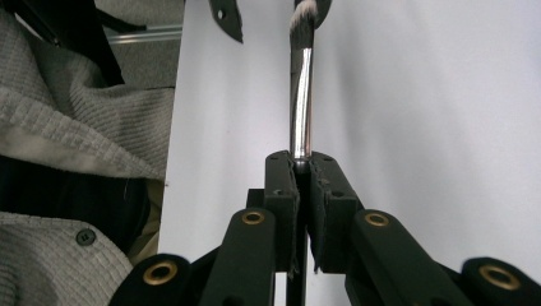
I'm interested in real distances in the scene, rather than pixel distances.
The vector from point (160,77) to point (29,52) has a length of 0.850 metres.
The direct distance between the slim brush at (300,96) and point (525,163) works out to 0.178 metres.
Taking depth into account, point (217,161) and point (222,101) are 0.052 metres apart.
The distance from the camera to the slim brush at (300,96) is 0.100 metres.
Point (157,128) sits 0.325 metres from the camera.
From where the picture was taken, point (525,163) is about 0.180 metres away.
